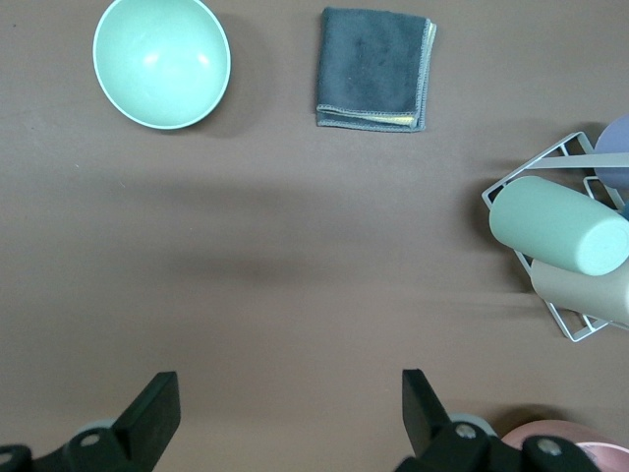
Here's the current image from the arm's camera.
Figure out the three-component gripper-frame offset to the green bowl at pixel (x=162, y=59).
The three-part move needed to put the fingertips on the green bowl is 15.6 centimetres to the left, 22.4 centimetres up and 27.9 centimetres forward.
